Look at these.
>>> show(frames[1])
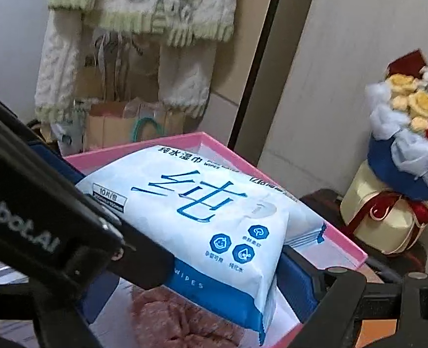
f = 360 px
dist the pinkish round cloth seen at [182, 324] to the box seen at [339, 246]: 0.140 m.
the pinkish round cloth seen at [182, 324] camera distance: 0.260 m.
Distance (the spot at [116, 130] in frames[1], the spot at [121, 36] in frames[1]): 0.586 m.
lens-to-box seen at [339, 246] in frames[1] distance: 0.286 m.
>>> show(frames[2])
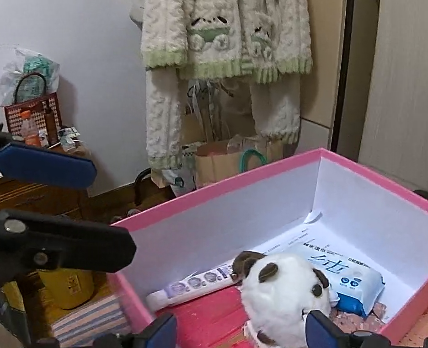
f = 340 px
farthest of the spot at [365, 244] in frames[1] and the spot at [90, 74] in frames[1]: The spot at [90, 74] in frames[1].
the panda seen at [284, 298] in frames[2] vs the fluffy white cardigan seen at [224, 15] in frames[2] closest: The panda.
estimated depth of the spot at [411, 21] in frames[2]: 0.772 m.
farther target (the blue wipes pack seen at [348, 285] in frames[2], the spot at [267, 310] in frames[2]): The blue wipes pack seen at [348, 285] in frames[2].
